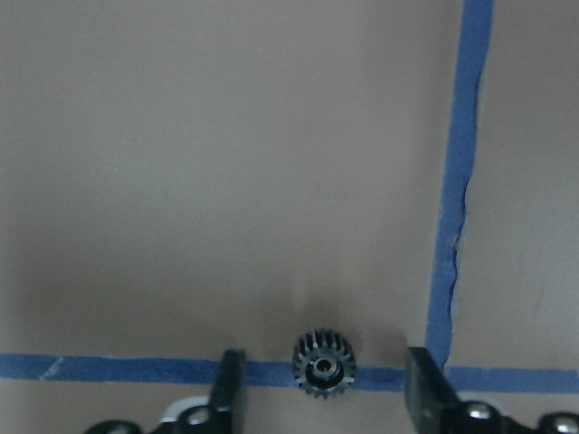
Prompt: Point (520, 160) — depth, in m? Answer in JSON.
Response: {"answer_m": 0.144}

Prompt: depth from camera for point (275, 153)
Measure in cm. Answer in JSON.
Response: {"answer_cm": 14.2}

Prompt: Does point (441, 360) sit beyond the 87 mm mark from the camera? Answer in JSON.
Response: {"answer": true}

